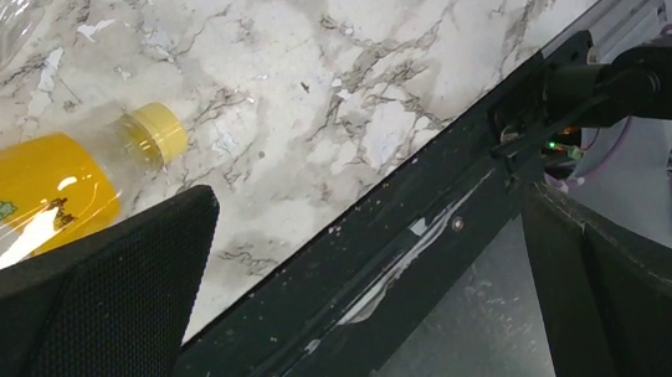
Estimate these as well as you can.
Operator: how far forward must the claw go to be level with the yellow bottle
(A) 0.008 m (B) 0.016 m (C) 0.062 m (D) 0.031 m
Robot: D
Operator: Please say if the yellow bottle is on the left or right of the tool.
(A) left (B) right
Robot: A
